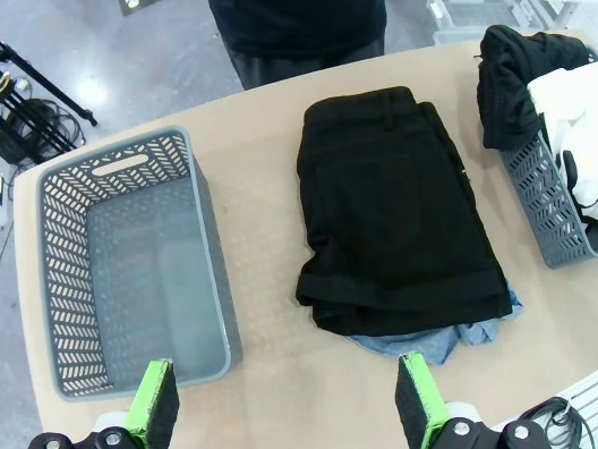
The real-world distance between the spot at (11, 219) and the black garment located at (515, 69) is approximately 1.90 meters.
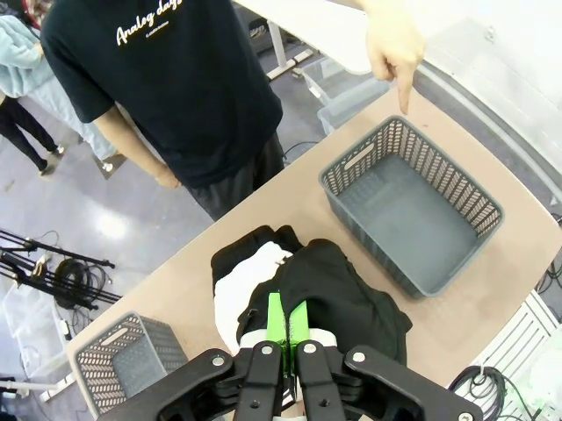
The real-world distance between the spot at (180, 296) and the spot at (142, 258) is approximately 1.22 meters.
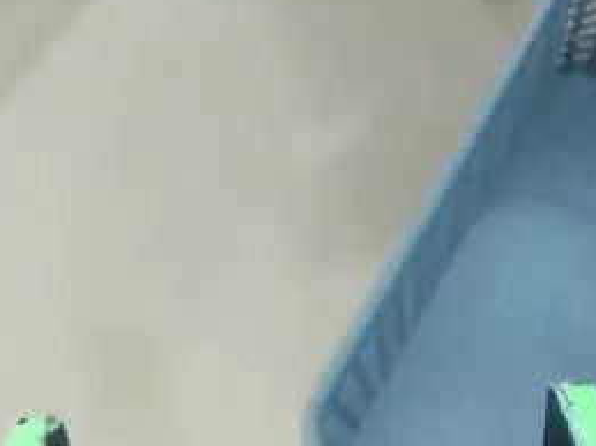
The real-world distance between the spot at (316, 334) and the spot at (116, 431) is approximately 0.13 meters.
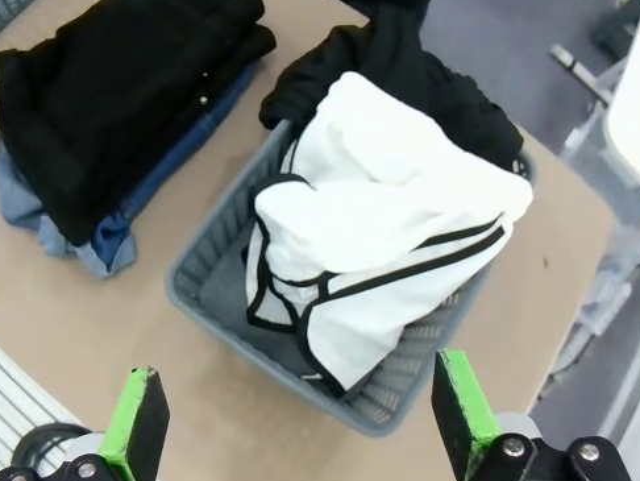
The real-world distance between the spot at (142, 29) and the folded black garment located at (117, 79) is approximately 0.07 meters.
